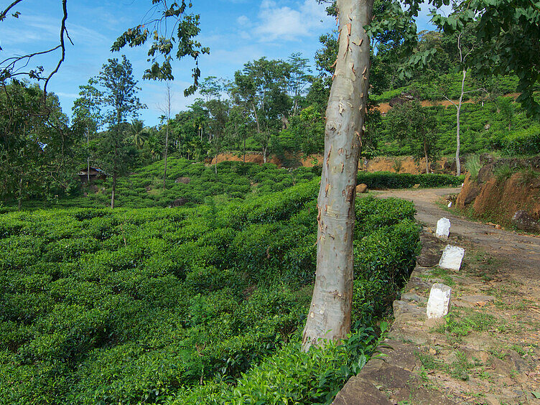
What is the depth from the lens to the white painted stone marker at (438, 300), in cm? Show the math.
Opposite edges: (440, 283), (435, 318)
Physical size parallel to the image plane ≈ 33.2 cm
Size in pixels = √((440 − 435)² + (318 − 283)²) = 35 px
Focal length ≈ 390 px
Distance = focal length × physical size ÷ size in pixels = 390 × 33.2 ÷ 35 = 369.9 cm
